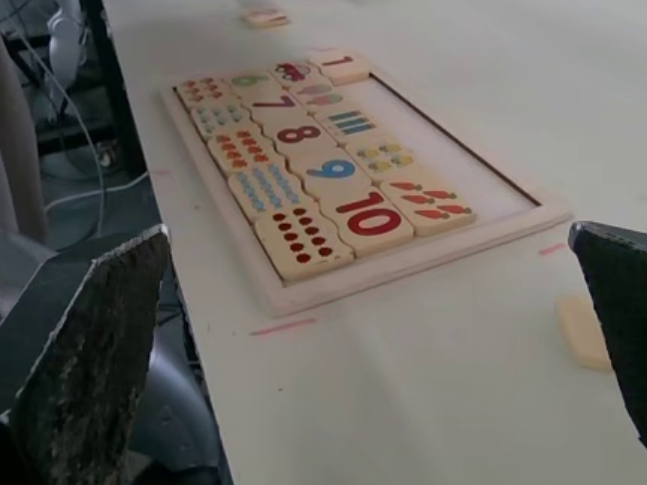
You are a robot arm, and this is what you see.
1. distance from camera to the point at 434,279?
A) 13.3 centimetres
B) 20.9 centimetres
B
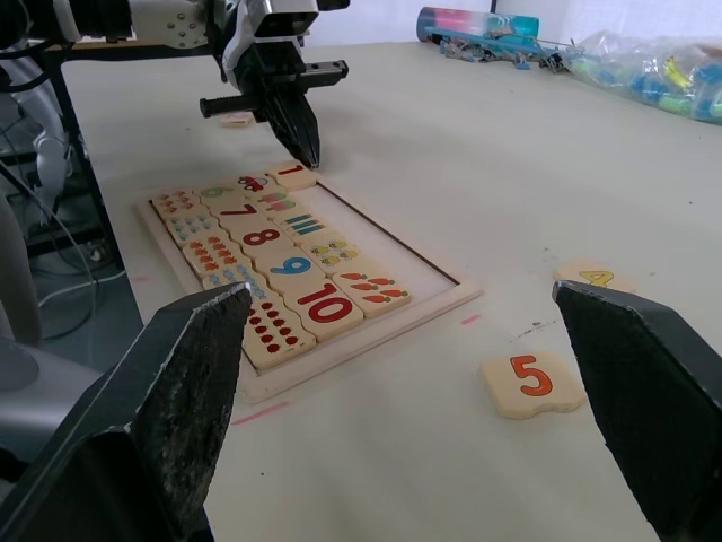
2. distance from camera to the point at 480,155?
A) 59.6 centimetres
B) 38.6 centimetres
B
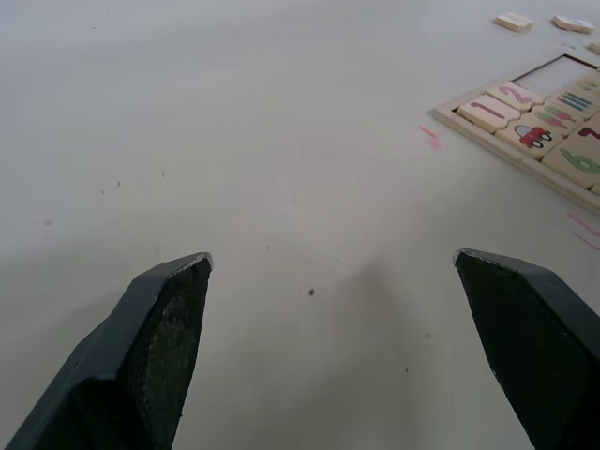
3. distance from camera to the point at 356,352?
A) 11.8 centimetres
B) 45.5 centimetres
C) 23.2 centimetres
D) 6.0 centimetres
A
